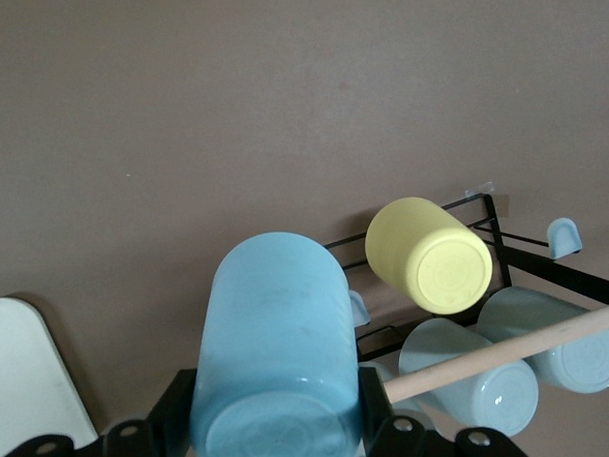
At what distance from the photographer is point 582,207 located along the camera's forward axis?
43.0 cm

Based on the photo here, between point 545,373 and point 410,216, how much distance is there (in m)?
0.147

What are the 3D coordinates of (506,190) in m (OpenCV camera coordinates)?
(0.211, -0.039, 0.418)

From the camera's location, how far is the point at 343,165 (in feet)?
1.301

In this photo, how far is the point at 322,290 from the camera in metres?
0.172

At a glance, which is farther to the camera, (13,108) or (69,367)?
(69,367)

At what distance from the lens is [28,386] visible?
0.392 metres

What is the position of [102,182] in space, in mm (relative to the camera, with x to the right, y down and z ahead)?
(-189, -43, 375)

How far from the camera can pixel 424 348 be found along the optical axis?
31.7 cm

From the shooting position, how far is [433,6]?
384 millimetres

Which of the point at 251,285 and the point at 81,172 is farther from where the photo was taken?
the point at 81,172

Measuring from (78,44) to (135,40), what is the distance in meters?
0.050

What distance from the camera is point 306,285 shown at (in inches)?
6.68

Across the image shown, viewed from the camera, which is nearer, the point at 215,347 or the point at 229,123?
the point at 215,347

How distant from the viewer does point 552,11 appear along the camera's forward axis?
15.62 inches

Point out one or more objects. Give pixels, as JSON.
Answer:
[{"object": "rack", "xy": [507, 280]}]

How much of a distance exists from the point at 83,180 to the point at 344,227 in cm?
25.3

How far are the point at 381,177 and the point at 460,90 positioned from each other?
0.383ft
